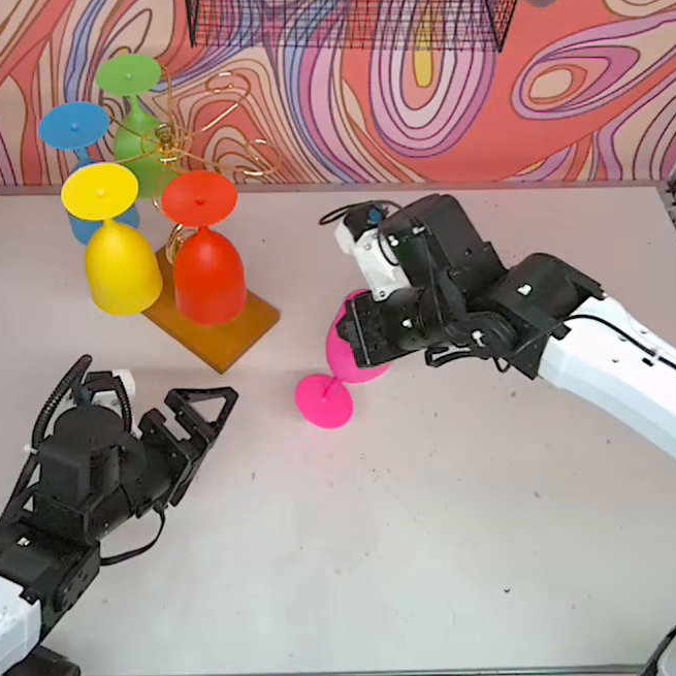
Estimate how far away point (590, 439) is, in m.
0.955
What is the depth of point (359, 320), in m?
0.682
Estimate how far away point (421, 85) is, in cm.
114.9
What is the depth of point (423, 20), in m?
1.063
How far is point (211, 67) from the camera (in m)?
1.113
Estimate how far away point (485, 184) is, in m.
1.282
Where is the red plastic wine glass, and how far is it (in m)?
(212, 284), 0.840 m
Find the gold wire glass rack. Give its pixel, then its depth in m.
(187, 119), 1.183 m
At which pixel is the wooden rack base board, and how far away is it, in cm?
(223, 346), 102.6 cm
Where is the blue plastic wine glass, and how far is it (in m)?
(78, 127), 0.824 m
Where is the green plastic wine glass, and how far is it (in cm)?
(138, 141), 84.1 cm
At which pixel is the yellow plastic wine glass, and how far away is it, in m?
(125, 278), 0.840 m
